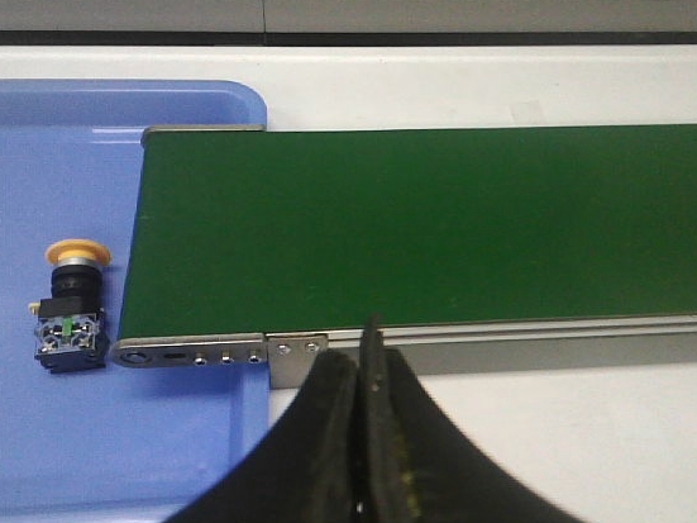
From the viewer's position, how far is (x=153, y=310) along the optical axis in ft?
1.11

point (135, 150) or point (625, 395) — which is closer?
point (625, 395)

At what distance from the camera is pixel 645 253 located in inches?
14.74

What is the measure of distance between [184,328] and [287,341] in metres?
0.06

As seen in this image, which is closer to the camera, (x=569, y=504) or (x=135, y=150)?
(x=569, y=504)

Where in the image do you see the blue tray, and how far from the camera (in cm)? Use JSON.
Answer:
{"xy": [28, 467], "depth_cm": 35.2}

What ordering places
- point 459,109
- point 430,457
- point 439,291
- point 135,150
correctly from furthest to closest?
point 459,109
point 135,150
point 439,291
point 430,457

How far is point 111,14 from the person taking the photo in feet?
1.74

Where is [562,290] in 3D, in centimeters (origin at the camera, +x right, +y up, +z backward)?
(12.4, -1.7, -35.9)

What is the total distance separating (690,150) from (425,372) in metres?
0.23

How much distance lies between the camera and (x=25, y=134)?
0.49 meters

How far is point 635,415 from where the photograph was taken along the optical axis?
38.4 centimetres

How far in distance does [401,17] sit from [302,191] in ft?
0.81

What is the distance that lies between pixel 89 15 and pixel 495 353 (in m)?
0.43

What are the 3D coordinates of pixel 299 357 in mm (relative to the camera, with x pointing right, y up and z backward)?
(-28, -54, -352)

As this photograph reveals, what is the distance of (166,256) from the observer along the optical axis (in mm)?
360

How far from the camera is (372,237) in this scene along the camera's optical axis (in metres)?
0.37

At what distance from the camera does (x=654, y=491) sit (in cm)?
35.9
